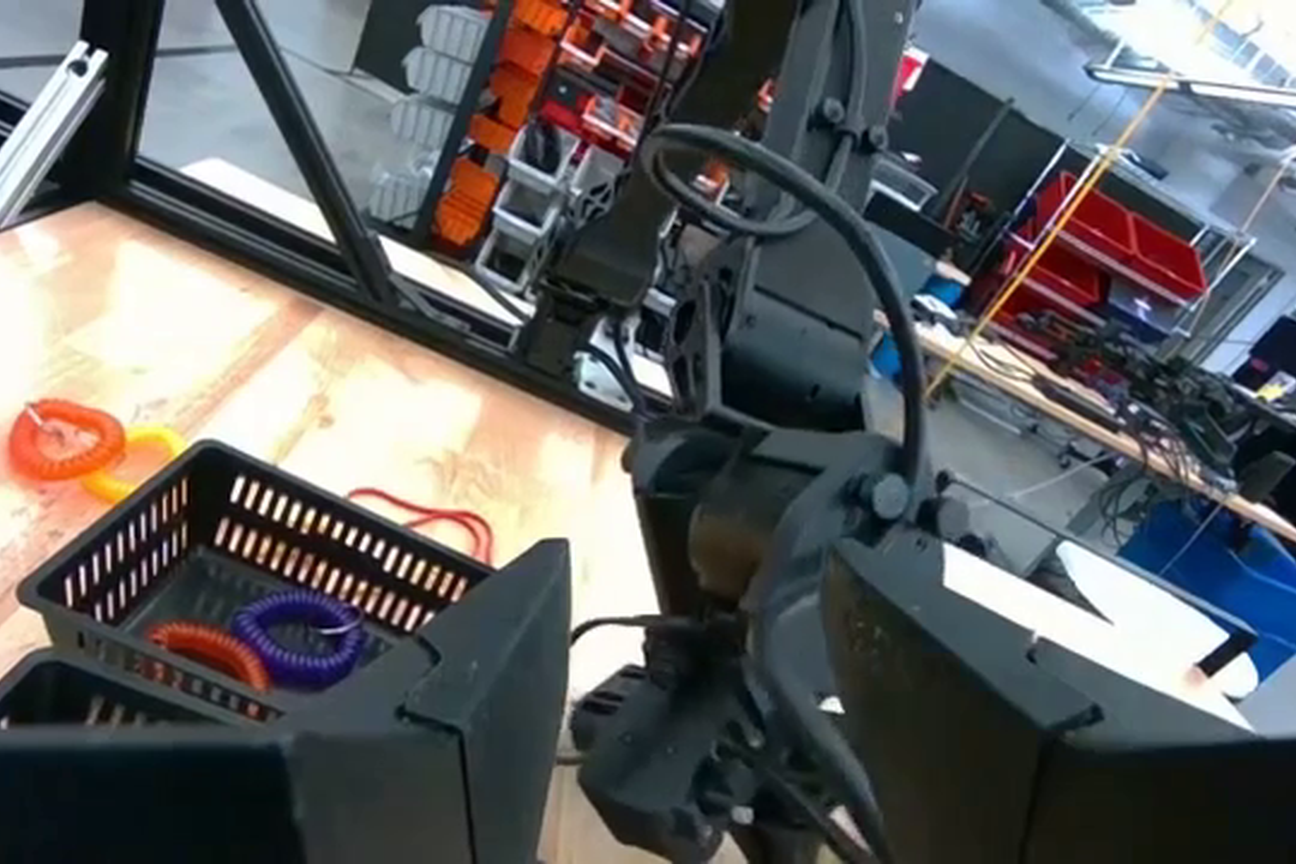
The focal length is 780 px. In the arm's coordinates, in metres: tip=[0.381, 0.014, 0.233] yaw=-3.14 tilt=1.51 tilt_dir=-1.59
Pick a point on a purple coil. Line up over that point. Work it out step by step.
Purple coil: at (301, 630)
Going straight down, the gripper lands: below the image
Offset right in the image ≈ -0.071 m
Offset up in the image ≈ 0.188 m
Image right, in the arm's axes = (cos(yaw), sin(yaw)) = (cos(-3.14), sin(-3.14)) = (-1.000, -0.002)
Image up, in the arm's axes = (-sin(yaw), cos(yaw)) = (0.002, -1.000)
Move = offset right × image right + offset up × image up = -0.071 × (-1.000, -0.002) + 0.188 × (0.002, -1.000) = (0.071, -0.188) m
Goal = tip + move = (0.381, 0.014) + (0.071, -0.188) = (0.452, -0.174) m
Length of the move = √(0.071² + (-0.188)²) = 0.201 m
Lined up before moving (within 0.02 m)? 0.201 ≥ 0.02, so no
